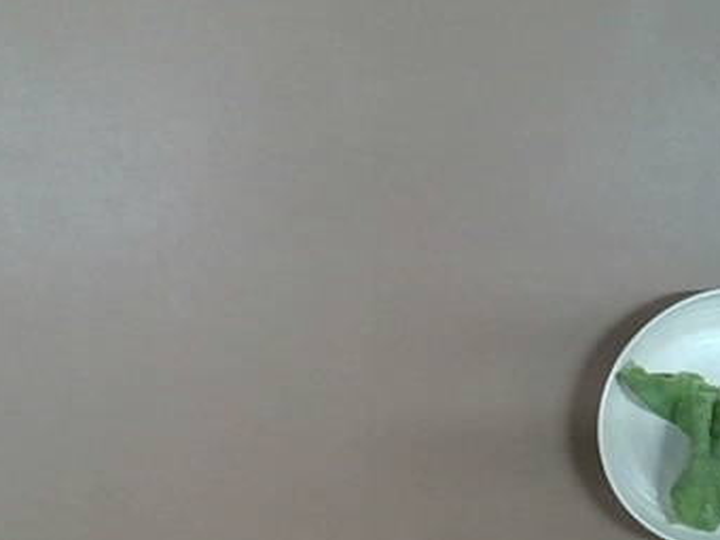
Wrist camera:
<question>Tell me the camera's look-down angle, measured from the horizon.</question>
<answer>86°.</answer>
